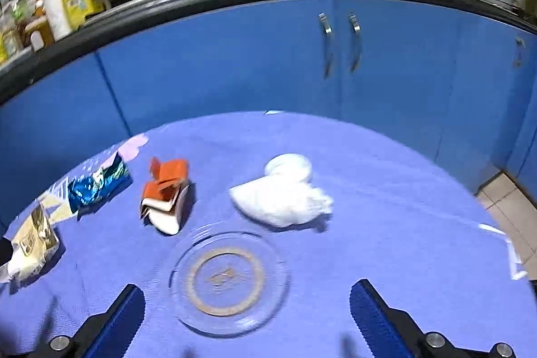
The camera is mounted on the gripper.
**teleop here, will the white tissue at <278, 201> fit between the pads at 0.054 m open? Return JSON.**
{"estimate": true}

**Estimate the distance from the camera to the white tissue at <278, 201>. Report lengths in meters. Return JSON.**
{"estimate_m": 0.204}

